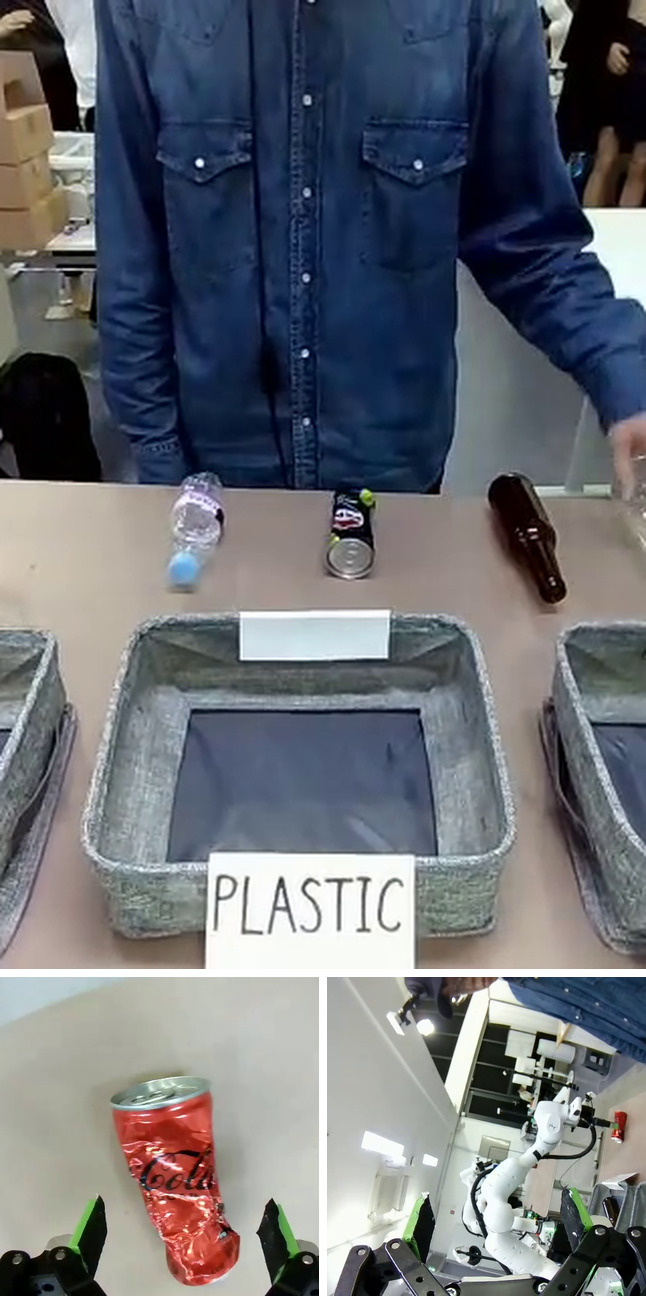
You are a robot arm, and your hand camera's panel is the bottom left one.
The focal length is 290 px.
Question: How much extra depth does the spot at pixel (227, 1278) have over the spot at pixel (124, 1126) in inches? Return JSON.
Answer: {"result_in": 4.2}

Question: How much extra depth does the spot at pixel (296, 1201) have over the red can at (175, 1182) in inches? Return JSON.
Answer: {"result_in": 2.7}

Question: How much extra depth does the spot at pixel (20, 1240) have over the spot at pixel (81, 1009) in inches? Return JSON.
Answer: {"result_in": 2.4}

Question: How much extra depth does the spot at pixel (84, 1136) have over the spot at pixel (130, 1122) in inches? Return JSON.
Answer: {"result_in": 2.0}

Question: Please determine how far apart the red can at (175, 1182) and the spot at pixel (124, 1126) are. Measure in inches. Return JSON.
Answer: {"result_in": 1.5}

